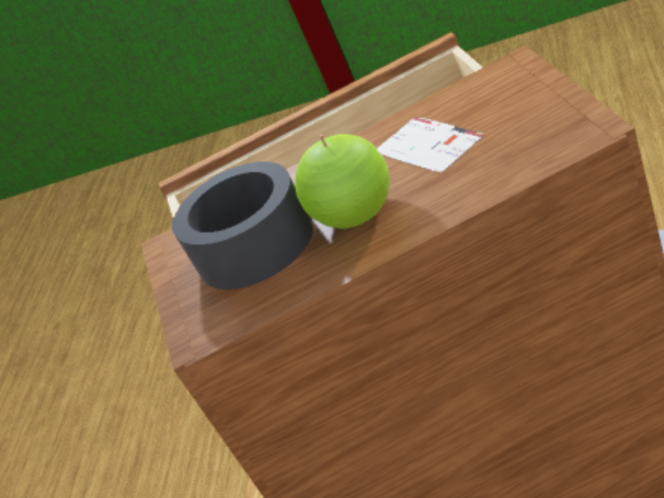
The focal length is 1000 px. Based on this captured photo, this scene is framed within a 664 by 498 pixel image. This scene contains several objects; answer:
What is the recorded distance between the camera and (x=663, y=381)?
2.942 feet

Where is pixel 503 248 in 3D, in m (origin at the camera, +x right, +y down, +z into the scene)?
(0.133, -0.001, 0.771)

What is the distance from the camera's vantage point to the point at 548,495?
93.1 centimetres

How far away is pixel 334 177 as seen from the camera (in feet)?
2.475

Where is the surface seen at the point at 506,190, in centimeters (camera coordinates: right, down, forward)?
(13.3, -4.4, 75.7)

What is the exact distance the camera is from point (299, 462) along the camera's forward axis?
2.694 feet

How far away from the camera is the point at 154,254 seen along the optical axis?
0.886m

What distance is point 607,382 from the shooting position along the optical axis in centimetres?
87.7

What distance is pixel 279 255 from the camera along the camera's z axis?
785mm

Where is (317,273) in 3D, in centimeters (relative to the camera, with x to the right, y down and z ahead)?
(-1.1, 1.9, 76.9)

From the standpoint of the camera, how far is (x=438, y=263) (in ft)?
2.496

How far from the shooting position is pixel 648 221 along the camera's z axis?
80.3 cm
